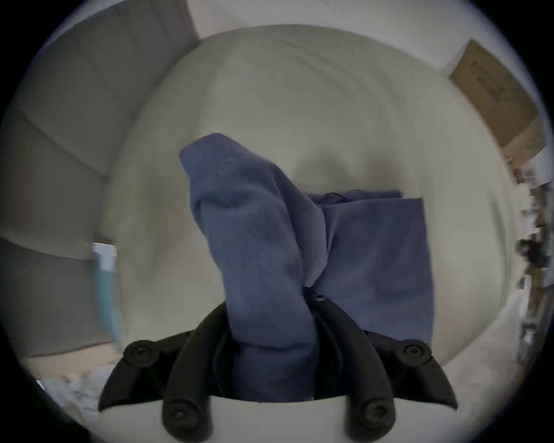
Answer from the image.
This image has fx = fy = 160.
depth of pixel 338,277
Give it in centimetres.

14.4 cm

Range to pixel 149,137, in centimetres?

20.9 cm

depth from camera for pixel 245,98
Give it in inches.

8.1 in

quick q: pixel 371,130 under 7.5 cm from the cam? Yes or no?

no

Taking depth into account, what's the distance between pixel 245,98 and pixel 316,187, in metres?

0.185 m

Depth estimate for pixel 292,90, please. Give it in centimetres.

20.5 cm

